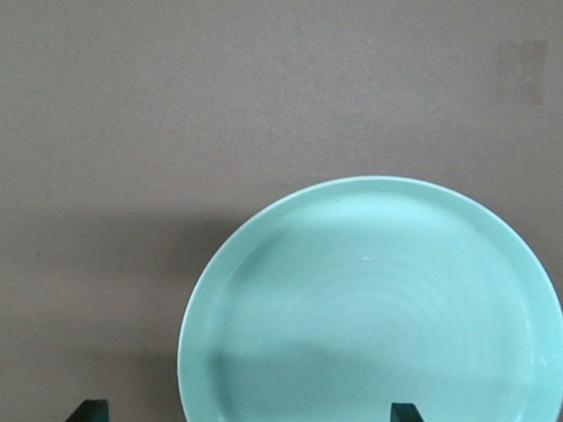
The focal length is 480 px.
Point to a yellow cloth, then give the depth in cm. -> can't see any yellow cloth
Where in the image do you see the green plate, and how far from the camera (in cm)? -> (x=368, y=346), 23 centimetres
